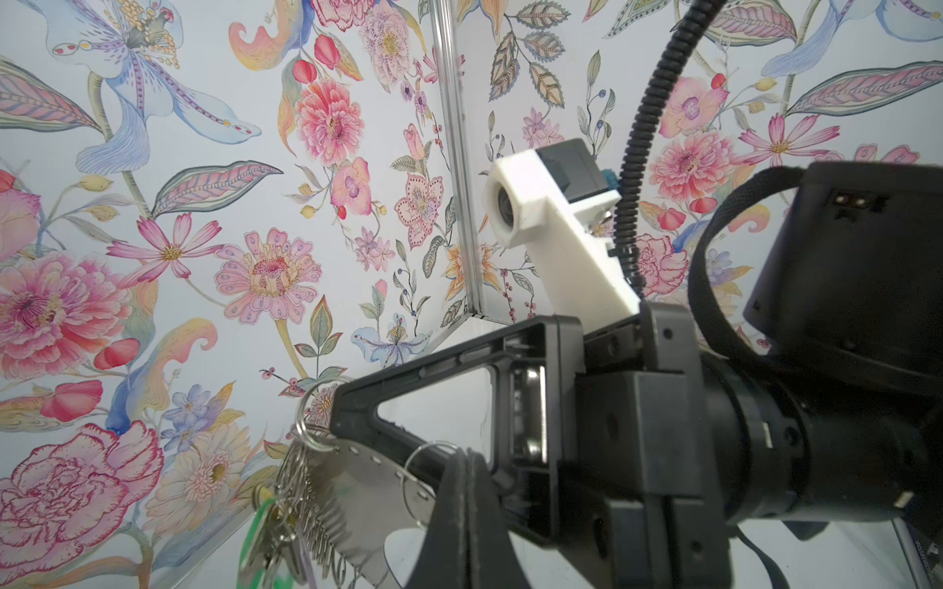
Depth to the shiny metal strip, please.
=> The camera is 86.7 centimeters from the shiny metal strip.
